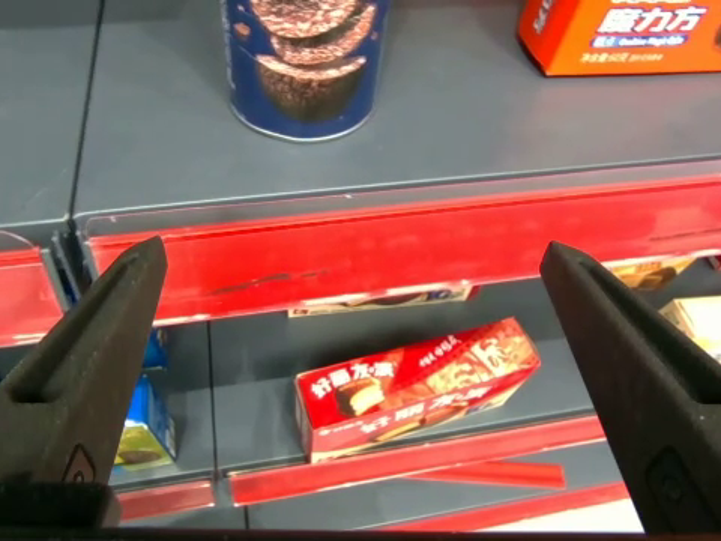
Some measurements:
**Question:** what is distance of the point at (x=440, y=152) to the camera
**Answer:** 218 mm

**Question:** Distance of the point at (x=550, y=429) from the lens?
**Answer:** 570 mm

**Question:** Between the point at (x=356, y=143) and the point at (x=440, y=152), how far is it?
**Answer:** 37 mm

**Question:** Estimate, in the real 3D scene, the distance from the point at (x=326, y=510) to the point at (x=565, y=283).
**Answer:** 559 mm

